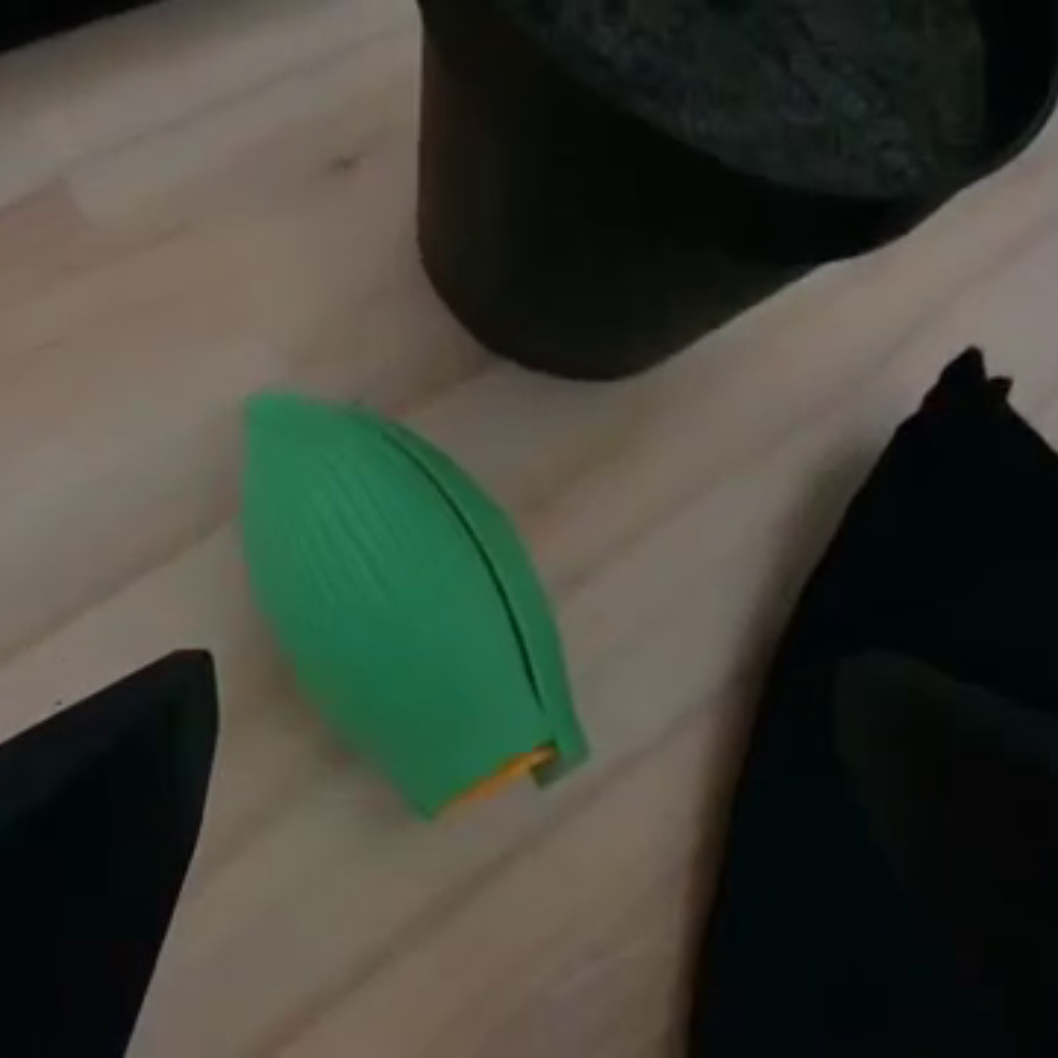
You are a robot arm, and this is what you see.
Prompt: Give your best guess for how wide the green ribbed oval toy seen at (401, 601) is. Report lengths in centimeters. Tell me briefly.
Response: That'd be about 4.8 cm.

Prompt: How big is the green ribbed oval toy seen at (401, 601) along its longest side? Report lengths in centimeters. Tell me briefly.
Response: It comes to about 8.0 cm.

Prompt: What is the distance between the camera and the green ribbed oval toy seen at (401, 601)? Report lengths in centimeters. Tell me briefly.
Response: It's roughly 16.6 cm from the lens.

